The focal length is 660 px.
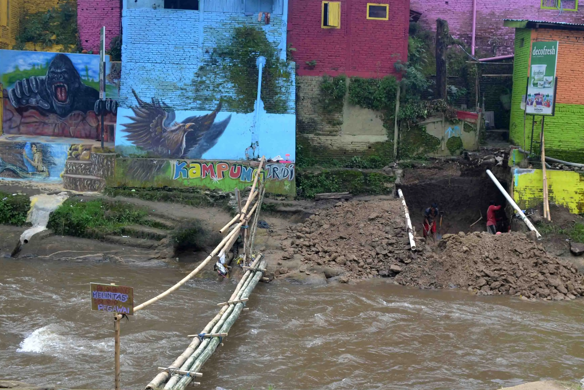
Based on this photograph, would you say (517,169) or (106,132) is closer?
(517,169)

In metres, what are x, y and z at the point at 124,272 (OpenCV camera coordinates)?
(-4.26, 1.96, 17.13)

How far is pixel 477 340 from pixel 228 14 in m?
13.3

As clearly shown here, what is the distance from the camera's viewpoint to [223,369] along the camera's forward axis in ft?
36.9

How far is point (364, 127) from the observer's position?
866 inches

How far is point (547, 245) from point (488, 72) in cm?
843

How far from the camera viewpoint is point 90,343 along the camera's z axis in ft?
39.5

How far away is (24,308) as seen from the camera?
1401 cm

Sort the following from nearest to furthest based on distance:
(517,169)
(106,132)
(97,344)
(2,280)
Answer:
1. (97,344)
2. (2,280)
3. (517,169)
4. (106,132)

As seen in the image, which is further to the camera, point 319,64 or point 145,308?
point 319,64

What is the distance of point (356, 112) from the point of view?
72.1 ft

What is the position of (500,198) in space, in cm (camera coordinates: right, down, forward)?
(646, 10, 2035)

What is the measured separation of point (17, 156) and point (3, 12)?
5.90m

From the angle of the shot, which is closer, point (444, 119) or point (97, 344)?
point (97, 344)

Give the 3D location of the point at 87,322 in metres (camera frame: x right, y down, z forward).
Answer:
(-3.97, 2.49, 13.14)

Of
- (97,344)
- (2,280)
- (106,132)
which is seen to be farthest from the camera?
(106,132)

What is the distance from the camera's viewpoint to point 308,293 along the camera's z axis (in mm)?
15537

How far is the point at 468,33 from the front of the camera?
25468 mm

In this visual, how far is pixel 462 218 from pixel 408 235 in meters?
4.19

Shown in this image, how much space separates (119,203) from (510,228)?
11.4 metres

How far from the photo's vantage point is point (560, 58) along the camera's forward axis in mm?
19807

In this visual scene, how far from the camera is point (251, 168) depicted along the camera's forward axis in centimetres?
2048

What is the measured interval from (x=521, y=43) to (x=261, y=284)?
38.4 feet
